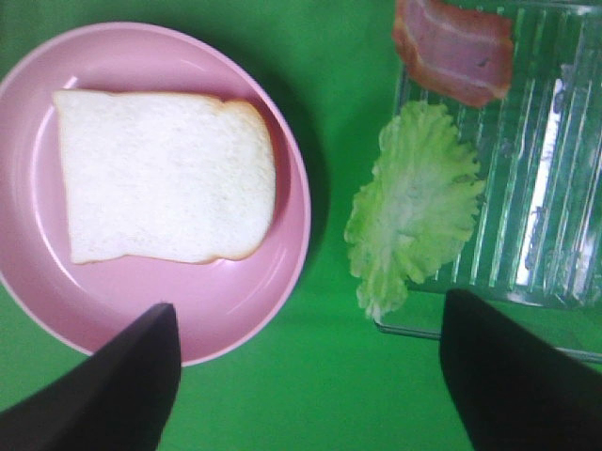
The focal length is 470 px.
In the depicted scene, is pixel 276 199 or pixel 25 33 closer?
pixel 276 199

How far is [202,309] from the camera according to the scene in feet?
1.002

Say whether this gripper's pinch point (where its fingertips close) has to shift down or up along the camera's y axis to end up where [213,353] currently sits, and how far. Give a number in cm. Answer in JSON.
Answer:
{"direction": "down", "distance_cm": 5.7}

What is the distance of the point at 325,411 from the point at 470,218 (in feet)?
0.538

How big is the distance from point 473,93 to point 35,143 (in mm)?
266

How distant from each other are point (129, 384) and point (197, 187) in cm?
18.6

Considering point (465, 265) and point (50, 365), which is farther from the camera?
point (50, 365)

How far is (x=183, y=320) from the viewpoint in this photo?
307 millimetres

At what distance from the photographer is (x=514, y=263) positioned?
280 millimetres

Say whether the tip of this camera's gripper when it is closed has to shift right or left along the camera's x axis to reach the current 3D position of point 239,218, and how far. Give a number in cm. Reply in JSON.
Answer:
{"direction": "left", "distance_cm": 3.5}

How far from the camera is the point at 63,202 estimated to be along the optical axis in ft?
0.996

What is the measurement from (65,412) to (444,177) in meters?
0.230

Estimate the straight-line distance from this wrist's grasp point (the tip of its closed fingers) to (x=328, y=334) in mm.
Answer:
199

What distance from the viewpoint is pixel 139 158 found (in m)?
0.271

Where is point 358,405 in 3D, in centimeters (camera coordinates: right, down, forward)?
(3.9, 13.3, 32.0)

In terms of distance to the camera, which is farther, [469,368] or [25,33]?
[25,33]

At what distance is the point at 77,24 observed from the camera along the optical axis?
0.960ft

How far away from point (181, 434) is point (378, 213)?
9.45 inches

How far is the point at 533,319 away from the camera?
0.291 metres

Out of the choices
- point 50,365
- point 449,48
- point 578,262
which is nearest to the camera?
point 449,48

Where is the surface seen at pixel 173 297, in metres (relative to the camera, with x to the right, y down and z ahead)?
(-0.084, 0.058, 0.310)

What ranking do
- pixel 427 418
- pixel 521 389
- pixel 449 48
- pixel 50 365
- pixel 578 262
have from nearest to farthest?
pixel 521 389 < pixel 449 48 < pixel 578 262 < pixel 427 418 < pixel 50 365

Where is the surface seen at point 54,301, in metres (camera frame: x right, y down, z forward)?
(-0.158, 0.059, 0.303)

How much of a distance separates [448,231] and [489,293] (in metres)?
0.049

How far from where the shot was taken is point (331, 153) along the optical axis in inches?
11.18

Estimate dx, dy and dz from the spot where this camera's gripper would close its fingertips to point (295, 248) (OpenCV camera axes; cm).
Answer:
(-0.3, -0.8, 15.5)

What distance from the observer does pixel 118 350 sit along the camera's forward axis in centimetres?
9.2
